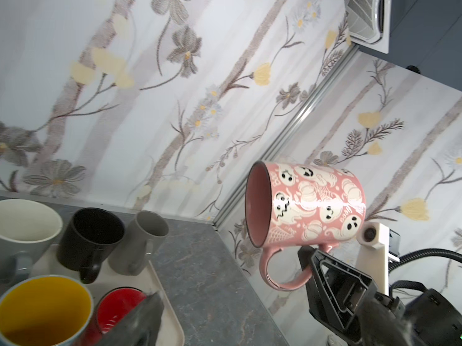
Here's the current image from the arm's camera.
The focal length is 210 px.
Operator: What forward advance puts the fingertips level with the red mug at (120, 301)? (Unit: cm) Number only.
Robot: 15.2
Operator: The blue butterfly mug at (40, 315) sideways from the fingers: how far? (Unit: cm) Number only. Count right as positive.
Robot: -26.4
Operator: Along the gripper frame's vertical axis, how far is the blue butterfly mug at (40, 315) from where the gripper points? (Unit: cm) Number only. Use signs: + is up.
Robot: -15.8
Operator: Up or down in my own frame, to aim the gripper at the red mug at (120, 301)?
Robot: down
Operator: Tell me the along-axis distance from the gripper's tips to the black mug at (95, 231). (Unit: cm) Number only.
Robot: 25.9
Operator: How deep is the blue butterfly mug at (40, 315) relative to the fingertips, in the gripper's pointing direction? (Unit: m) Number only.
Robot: 0.096
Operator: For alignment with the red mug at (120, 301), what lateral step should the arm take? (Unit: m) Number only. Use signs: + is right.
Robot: -0.219
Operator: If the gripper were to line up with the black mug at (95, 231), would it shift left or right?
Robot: left
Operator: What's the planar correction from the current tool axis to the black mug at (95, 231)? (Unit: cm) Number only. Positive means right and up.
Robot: -31.7, -16.9
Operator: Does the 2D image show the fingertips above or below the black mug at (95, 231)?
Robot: below
